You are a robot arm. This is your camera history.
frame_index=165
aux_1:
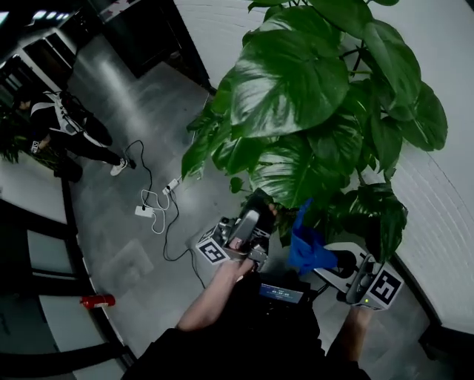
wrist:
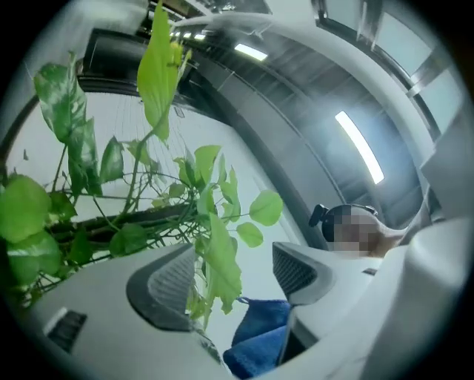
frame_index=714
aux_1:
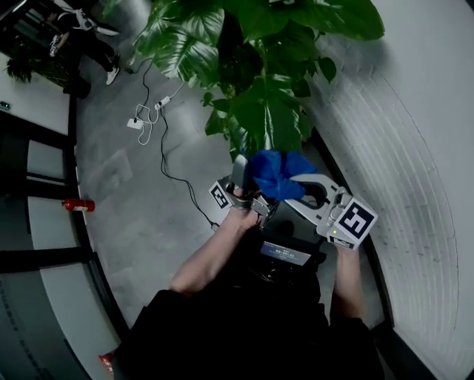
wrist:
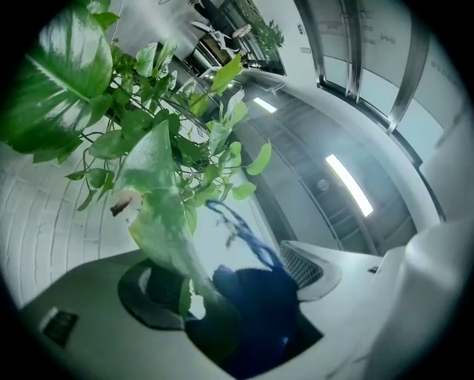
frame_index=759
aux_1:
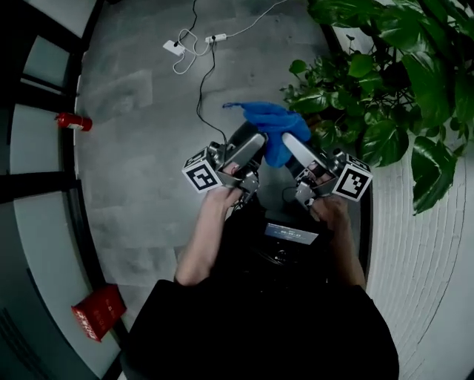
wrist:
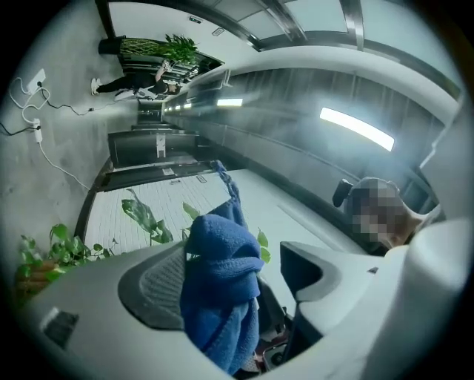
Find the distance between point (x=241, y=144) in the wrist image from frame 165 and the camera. 2.32 m
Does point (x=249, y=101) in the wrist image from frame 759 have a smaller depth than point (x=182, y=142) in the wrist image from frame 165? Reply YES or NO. NO
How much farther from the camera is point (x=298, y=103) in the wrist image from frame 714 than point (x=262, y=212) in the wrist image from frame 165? 2.41 m
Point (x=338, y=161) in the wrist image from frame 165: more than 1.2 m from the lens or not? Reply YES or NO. YES
